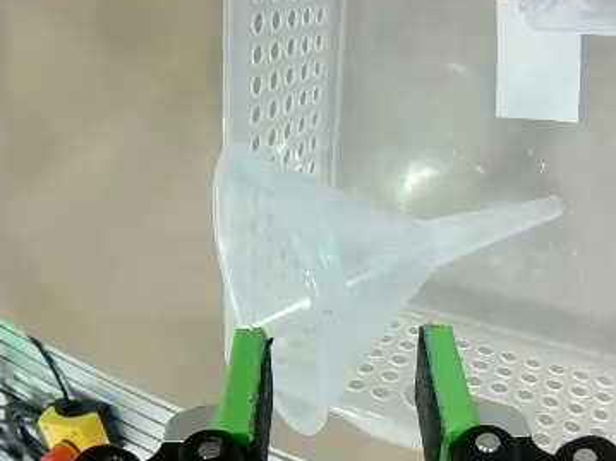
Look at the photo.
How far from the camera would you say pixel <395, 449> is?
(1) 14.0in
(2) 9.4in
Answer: 1
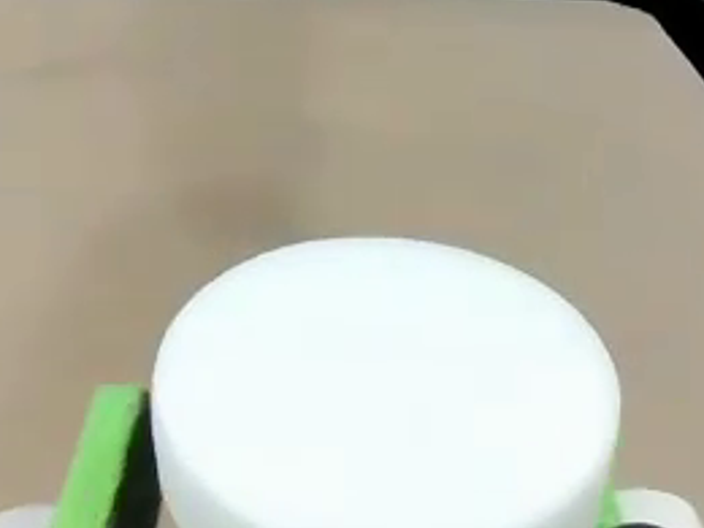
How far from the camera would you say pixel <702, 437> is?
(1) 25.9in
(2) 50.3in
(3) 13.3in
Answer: 3
